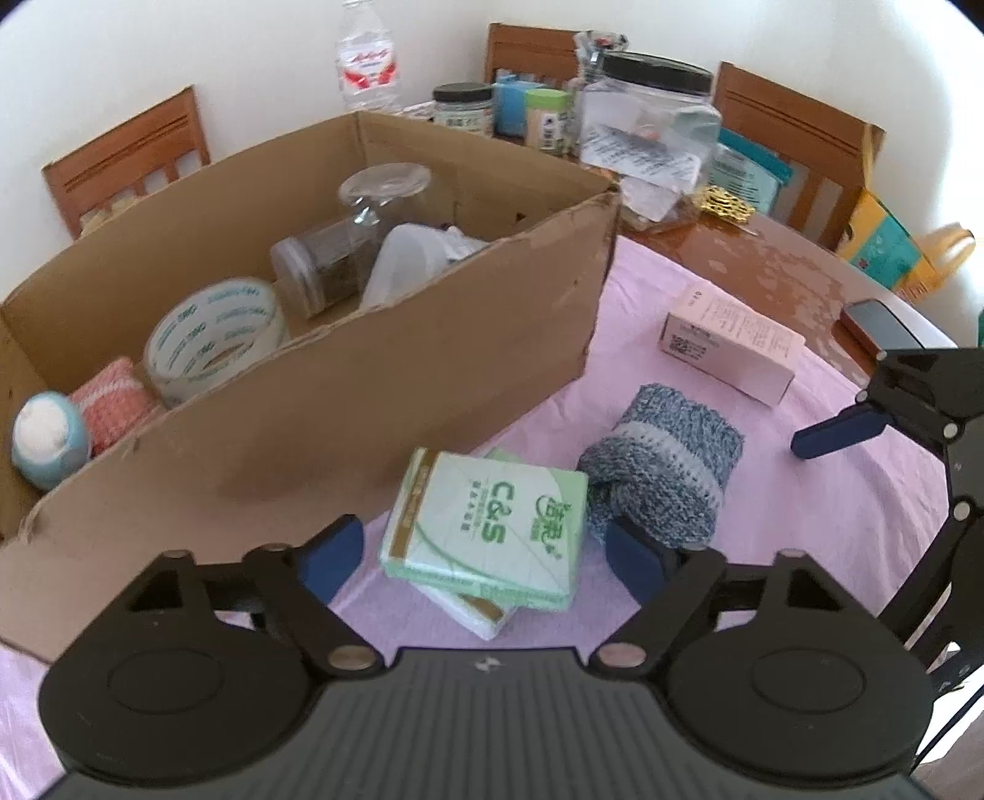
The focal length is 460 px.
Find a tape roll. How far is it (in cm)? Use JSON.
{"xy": [230, 323], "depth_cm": 24.3}
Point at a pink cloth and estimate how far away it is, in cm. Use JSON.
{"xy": [866, 506], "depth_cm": 17.6}
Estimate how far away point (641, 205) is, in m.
0.333
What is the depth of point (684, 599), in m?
0.074
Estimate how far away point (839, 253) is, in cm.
63.2
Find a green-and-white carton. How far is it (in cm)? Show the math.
Pixel: (486, 528)
Edge pixels: (390, 515), (580, 544)
Apparent size = sqrt((580 - 390)^2 + (544 - 515)^2) = 192 px
Actual size: about 6.1 cm
Distance = focal length * actual size / apparent size = 460 * 6.1 / 192 = 14.6 cm
